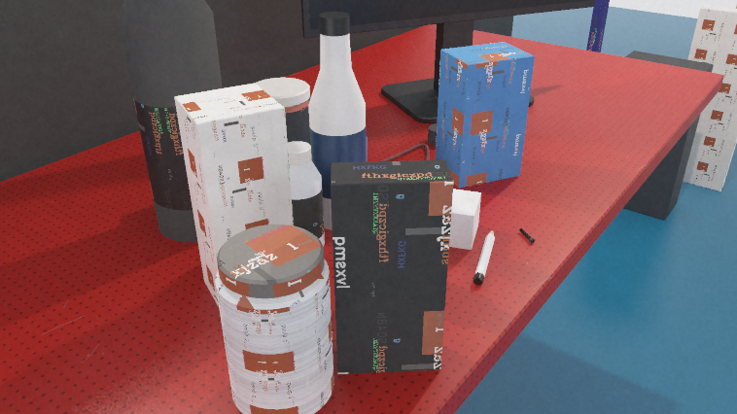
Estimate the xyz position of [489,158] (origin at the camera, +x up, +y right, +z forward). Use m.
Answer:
(0.060, 0.151, 0.800)

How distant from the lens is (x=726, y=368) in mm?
1509

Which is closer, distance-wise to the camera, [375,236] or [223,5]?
[375,236]

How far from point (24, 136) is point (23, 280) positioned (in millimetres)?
284

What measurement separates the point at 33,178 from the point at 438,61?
0.624 m

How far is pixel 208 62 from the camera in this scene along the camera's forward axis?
626mm

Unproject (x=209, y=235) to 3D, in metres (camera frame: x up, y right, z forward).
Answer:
(-0.025, -0.137, 0.555)

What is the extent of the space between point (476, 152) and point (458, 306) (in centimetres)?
25.1

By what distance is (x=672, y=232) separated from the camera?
6.666 ft

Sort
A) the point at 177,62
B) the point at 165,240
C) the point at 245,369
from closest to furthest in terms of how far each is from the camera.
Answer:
the point at 245,369
the point at 177,62
the point at 165,240

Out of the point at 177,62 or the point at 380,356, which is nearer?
the point at 380,356

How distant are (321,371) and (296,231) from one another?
0.105m

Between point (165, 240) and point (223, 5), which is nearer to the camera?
point (165, 240)

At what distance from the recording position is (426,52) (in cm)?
131.2

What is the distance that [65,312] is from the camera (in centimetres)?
59.9

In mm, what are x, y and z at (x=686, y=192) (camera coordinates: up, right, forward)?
(50, 1132, 2260)

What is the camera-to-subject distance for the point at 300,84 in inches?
32.39

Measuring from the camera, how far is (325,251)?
68.4 centimetres

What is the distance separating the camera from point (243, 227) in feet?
1.809

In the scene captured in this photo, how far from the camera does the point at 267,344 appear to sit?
0.437 meters

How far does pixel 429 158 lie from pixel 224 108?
0.404 metres

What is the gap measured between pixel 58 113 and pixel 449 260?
574mm

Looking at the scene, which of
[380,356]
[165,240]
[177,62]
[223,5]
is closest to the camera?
[380,356]
